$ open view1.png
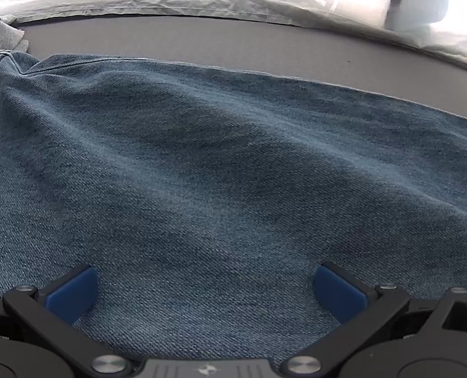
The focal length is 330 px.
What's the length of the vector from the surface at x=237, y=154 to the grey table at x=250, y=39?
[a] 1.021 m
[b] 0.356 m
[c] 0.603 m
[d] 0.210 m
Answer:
d
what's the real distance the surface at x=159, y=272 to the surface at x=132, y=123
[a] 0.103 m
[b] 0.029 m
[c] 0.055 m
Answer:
a
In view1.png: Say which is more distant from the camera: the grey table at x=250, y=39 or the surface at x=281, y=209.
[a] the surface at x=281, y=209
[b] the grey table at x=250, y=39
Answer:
b
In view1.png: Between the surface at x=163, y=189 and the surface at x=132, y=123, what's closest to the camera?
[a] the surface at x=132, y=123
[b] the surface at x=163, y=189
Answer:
b
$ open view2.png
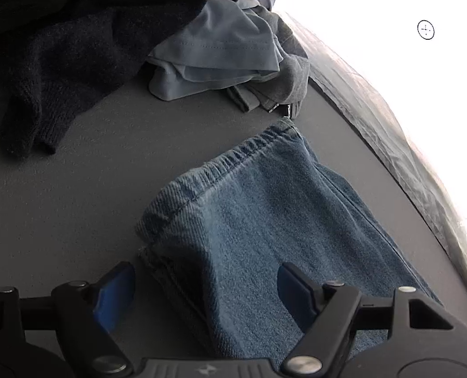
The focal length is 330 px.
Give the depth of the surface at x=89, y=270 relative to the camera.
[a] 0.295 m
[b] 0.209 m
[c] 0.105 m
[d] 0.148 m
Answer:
d
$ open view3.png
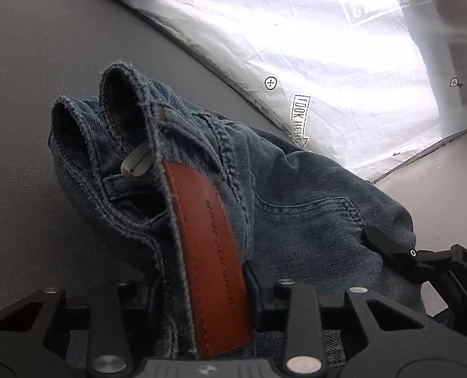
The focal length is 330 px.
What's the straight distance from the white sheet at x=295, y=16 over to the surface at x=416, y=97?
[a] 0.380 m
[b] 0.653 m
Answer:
a
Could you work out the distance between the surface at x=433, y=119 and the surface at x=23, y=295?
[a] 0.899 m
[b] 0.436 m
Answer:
a
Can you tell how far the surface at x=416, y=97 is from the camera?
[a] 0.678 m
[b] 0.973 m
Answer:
a
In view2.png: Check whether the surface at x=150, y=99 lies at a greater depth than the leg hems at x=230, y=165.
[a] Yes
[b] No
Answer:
a
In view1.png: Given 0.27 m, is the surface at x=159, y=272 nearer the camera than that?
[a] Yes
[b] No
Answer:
a
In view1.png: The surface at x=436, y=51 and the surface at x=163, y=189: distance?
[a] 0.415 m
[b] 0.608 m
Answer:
a
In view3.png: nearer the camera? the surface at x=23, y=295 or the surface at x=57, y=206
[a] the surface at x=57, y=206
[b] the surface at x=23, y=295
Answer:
b
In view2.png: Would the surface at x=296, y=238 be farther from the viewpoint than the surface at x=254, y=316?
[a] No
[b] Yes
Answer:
b
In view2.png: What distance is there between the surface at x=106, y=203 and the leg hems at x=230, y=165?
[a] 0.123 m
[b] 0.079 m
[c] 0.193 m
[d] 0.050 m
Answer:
b
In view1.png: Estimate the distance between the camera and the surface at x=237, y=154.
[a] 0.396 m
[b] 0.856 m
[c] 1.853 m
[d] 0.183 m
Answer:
d
